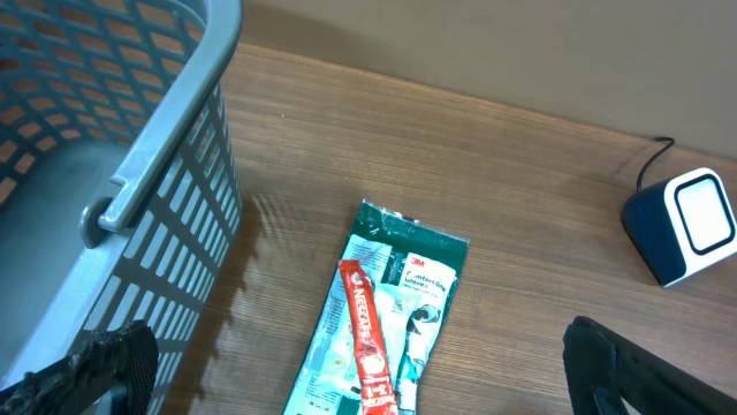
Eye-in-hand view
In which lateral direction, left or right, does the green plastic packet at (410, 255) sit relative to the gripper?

The green plastic packet at (410, 255)? right.

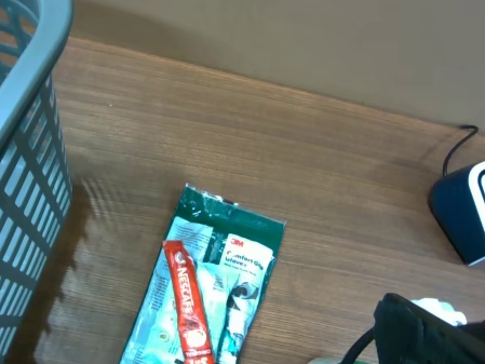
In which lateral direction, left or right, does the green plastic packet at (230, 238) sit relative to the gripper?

The green plastic packet at (230, 238)? right.

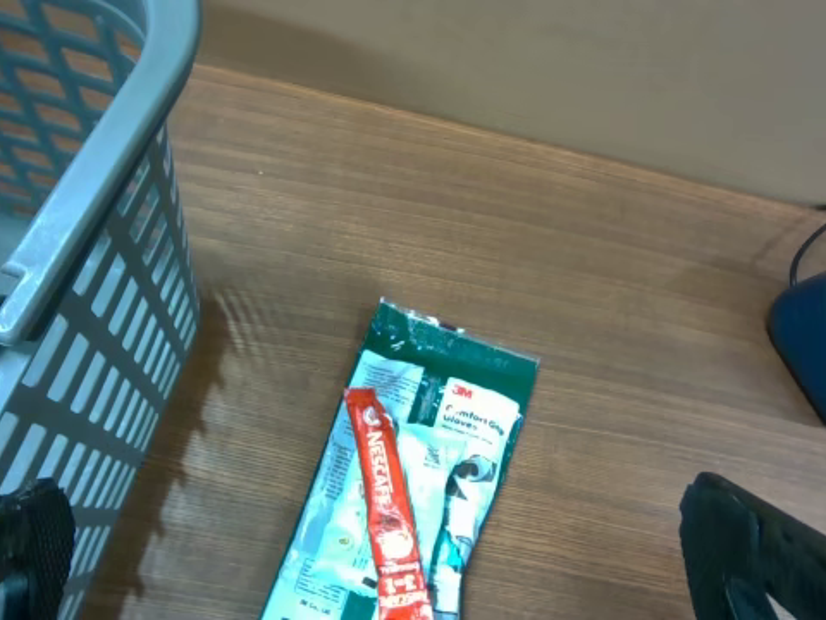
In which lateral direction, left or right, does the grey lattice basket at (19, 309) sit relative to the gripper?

The grey lattice basket at (19, 309)? left.

